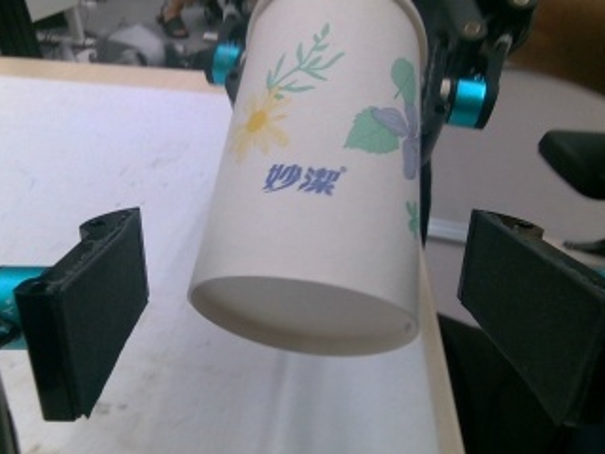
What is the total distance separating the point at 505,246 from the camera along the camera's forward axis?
9.3 centimetres

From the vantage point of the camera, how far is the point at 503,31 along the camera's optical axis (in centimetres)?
15.6

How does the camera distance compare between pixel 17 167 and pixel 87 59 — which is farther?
pixel 87 59

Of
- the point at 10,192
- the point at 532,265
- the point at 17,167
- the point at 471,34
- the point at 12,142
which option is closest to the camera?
the point at 532,265

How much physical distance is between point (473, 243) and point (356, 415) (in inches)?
5.38

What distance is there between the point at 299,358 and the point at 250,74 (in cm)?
16.6

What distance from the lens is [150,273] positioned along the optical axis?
0.858 ft

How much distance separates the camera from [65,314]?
0.211ft

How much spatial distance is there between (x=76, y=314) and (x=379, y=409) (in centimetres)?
17.9

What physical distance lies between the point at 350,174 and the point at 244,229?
28 mm

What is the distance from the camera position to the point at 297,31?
0.10 metres

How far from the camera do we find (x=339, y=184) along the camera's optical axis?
0.10m

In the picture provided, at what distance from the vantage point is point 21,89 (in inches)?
18.28

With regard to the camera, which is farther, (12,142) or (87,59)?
(87,59)

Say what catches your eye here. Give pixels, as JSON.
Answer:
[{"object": "paper cup", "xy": [316, 178]}]

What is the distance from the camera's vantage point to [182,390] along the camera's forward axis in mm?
204

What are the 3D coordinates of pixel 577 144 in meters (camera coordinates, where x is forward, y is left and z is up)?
(0.343, -0.217, 0.065)

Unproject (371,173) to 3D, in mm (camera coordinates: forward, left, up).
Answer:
(101, -16, 13)
